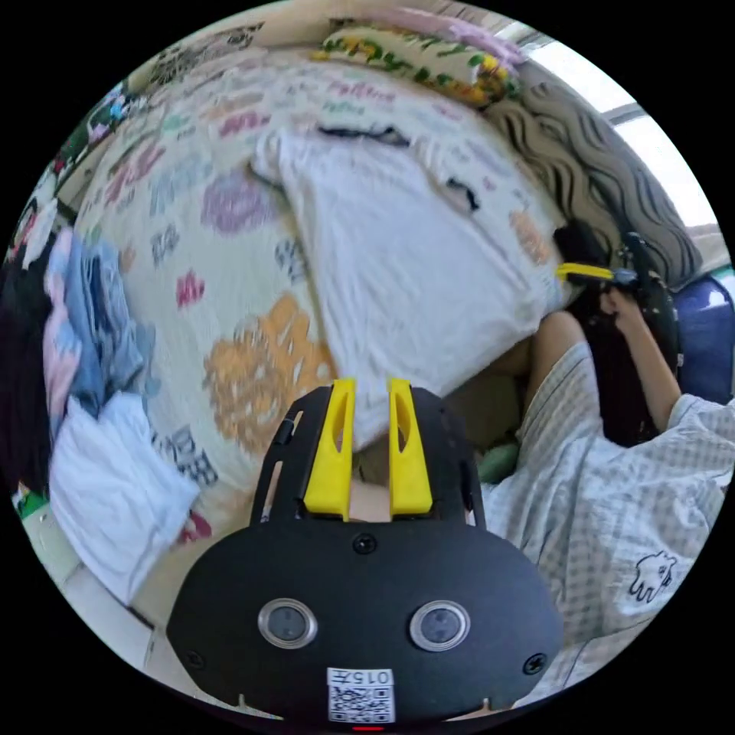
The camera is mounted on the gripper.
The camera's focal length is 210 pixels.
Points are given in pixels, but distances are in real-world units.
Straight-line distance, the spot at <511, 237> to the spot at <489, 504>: 501 mm.
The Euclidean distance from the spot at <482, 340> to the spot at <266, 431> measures 340 mm.
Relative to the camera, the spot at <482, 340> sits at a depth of 319 mm.
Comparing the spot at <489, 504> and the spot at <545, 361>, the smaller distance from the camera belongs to the spot at <489, 504>.
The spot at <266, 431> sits 230 mm from the camera.
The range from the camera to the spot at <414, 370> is 282 mm.
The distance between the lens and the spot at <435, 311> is 288 mm.
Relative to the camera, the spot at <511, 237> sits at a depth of 339 mm.
